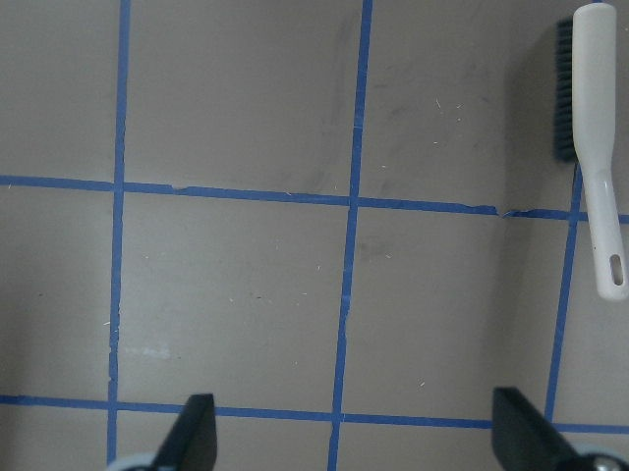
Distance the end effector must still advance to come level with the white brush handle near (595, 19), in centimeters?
Along the gripper's pointing direction, the white brush handle near (595, 19) lies ahead of the fingertips by 28 centimeters.
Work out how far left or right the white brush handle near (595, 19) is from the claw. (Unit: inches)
The lateral move that lines the hand up with the white brush handle near (595, 19) is 9 inches to the right.
